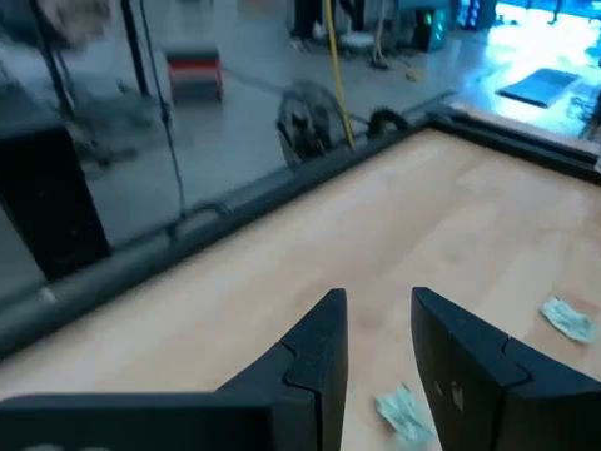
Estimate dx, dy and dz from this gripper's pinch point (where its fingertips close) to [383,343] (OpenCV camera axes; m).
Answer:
(0.051, 0.081, 0.231)

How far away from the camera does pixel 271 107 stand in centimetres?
322.8

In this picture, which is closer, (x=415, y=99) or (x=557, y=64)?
(x=415, y=99)

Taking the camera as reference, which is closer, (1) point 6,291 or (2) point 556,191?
(2) point 556,191

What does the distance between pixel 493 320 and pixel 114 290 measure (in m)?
0.346

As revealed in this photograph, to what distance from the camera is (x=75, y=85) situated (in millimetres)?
3003

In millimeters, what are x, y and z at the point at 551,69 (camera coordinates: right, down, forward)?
(2817, -1755, 4295)

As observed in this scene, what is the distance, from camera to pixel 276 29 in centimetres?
518.1

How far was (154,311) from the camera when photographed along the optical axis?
36.8 cm

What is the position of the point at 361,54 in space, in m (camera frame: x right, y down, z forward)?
(0.701, -1.960, 4.614)

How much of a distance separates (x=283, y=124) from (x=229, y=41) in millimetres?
3111

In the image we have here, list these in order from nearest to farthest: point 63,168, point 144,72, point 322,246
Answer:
point 322,246 → point 63,168 → point 144,72

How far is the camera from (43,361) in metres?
0.326

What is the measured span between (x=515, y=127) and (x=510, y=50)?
16.556 ft

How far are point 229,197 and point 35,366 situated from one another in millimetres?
1863

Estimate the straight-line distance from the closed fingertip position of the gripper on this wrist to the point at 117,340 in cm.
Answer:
29.8

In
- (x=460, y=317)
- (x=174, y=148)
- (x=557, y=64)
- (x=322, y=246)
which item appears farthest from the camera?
(x=557, y=64)

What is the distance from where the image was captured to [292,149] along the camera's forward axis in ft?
6.529

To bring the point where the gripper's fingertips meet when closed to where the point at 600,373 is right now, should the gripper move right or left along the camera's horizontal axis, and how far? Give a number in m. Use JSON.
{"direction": "right", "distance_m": 0.230}

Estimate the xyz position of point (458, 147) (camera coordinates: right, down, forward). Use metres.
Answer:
(0.269, -0.133, 0.667)

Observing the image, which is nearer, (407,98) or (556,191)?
(556,191)

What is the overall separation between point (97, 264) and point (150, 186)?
0.629 meters

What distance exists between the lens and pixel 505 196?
545 millimetres

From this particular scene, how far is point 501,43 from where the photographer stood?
4868mm

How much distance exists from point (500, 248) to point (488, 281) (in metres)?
0.066

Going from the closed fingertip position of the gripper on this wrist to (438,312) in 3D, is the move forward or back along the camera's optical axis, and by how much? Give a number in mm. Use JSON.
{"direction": "back", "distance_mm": 22}

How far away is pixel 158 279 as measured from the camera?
401 millimetres
